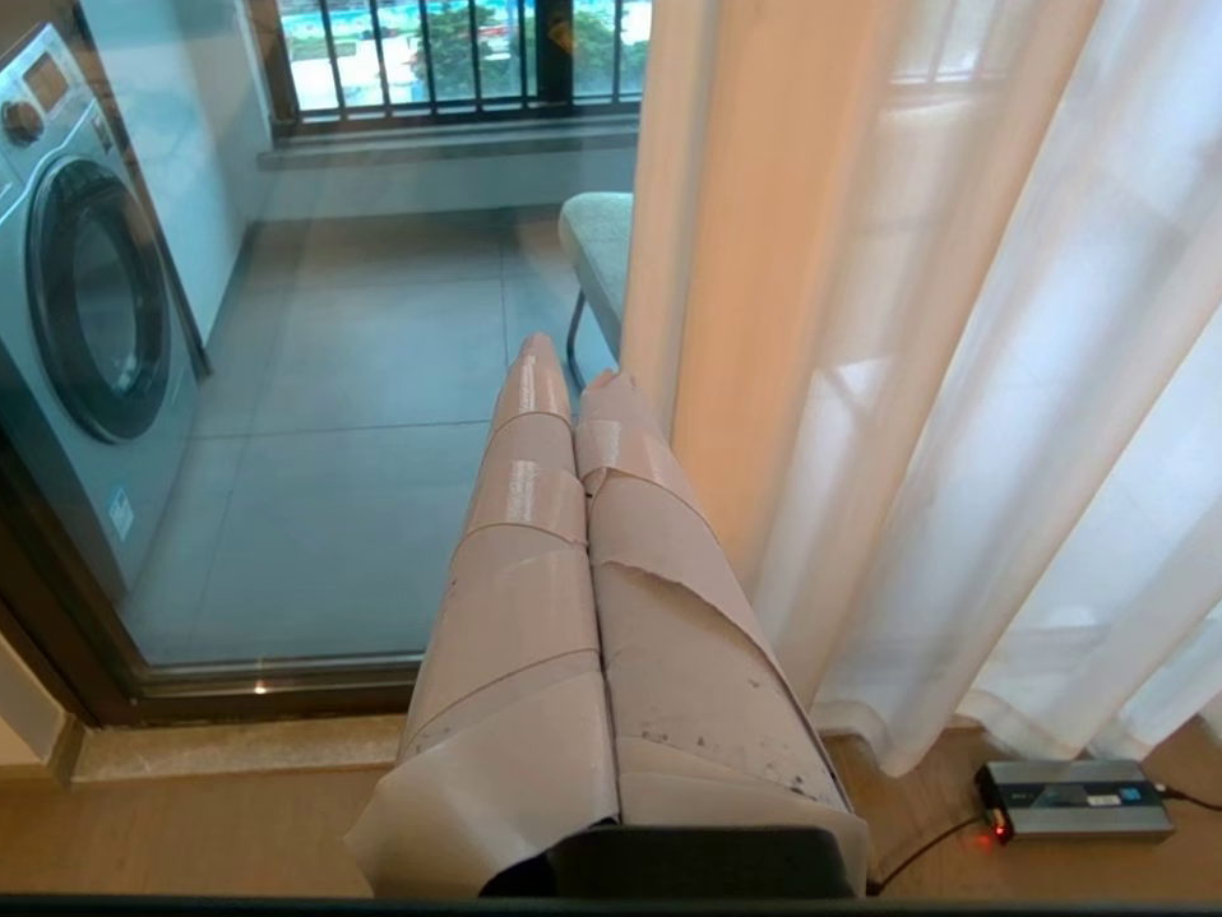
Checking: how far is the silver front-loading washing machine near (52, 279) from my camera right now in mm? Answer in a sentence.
I'd say 812 millimeters.
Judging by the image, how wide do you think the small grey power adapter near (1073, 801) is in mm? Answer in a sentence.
My estimate is 103 millimeters.
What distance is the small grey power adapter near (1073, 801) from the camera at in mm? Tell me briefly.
Approximately 1164 millimeters.
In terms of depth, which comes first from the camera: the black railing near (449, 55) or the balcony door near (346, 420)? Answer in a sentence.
It looks like the black railing is nearer.
